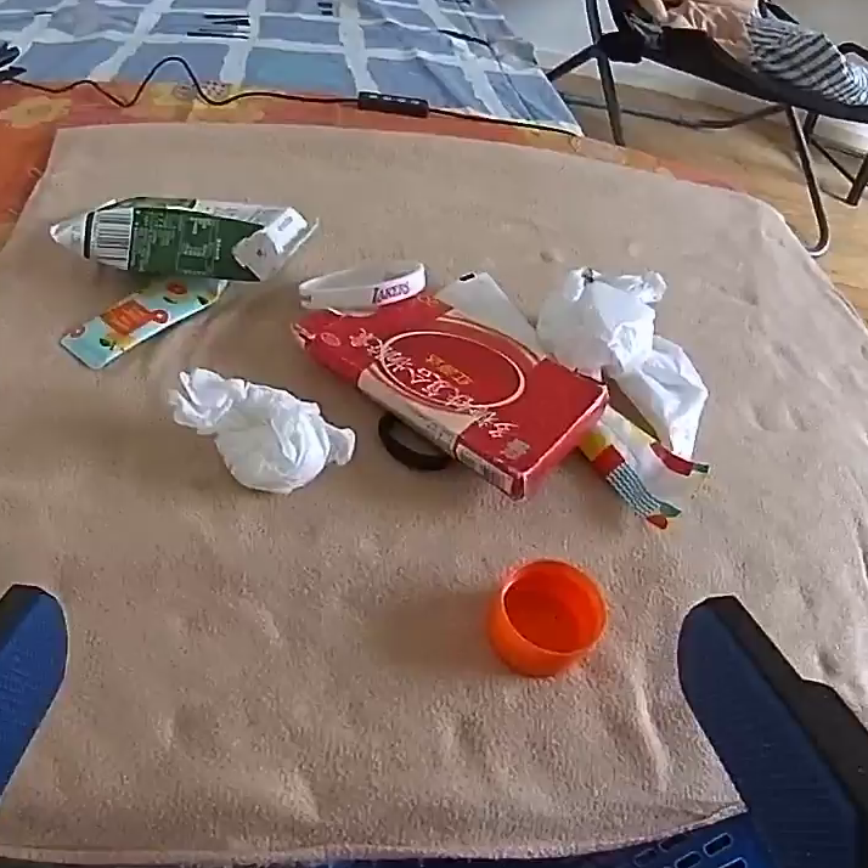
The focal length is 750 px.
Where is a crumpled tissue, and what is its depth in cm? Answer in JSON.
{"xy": [263, 430], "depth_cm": 32.4}
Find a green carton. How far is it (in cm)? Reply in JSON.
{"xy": [180, 242], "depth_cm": 40.2}
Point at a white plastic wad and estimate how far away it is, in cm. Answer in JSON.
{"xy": [618, 337], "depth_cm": 38.1}
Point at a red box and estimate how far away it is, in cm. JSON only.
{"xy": [450, 392], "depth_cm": 35.9}
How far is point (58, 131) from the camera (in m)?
0.560
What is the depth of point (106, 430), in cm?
34.6
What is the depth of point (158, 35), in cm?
86.5
